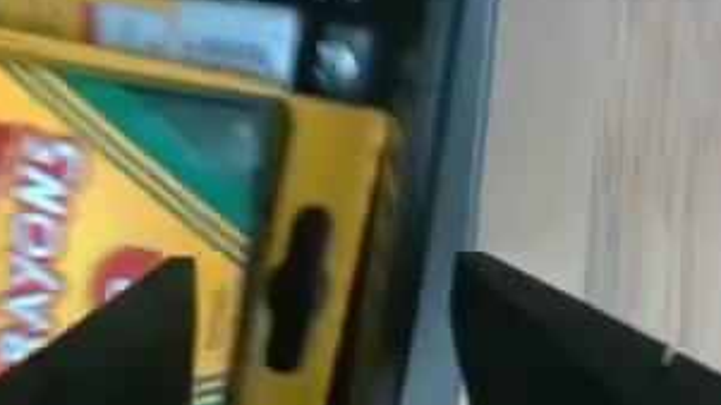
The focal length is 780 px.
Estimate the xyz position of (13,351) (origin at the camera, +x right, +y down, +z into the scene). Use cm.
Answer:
(-6.0, 2.6, 12.9)

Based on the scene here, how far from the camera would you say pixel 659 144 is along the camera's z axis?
293 millimetres

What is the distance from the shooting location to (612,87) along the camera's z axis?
29.2 cm

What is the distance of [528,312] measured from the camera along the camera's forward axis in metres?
0.09

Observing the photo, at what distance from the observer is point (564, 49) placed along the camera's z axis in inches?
11.48

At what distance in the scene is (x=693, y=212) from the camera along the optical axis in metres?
0.29

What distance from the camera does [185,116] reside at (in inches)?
4.44

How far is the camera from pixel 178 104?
11.3cm

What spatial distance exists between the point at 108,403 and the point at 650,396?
46mm

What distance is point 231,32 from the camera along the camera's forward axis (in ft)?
0.39

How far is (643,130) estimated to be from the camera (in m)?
0.29

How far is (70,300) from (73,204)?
1.6cm

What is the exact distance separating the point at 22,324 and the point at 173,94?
0.05 m

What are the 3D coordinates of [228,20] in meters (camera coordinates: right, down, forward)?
(-0.021, -0.029, 0.119)

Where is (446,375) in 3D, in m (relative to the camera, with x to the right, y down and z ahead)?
(0.017, 0.034, 0.162)
